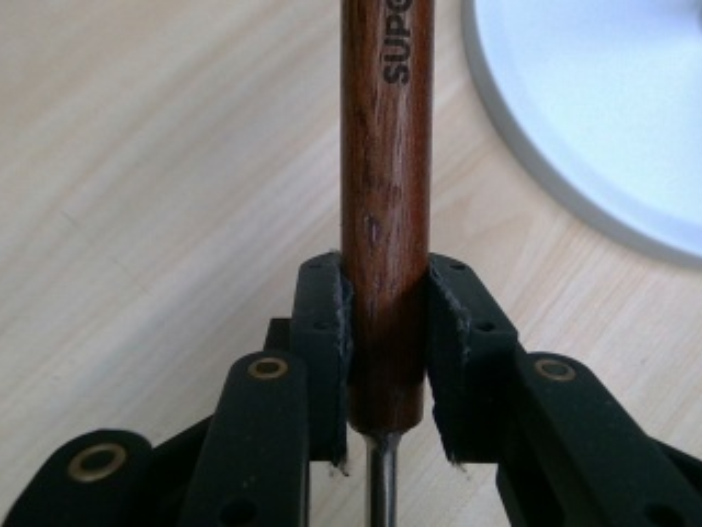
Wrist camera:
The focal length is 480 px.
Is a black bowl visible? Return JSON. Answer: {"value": false}
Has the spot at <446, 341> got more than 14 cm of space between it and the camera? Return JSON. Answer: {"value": false}
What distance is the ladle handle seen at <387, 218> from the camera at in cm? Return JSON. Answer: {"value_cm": 9.1}
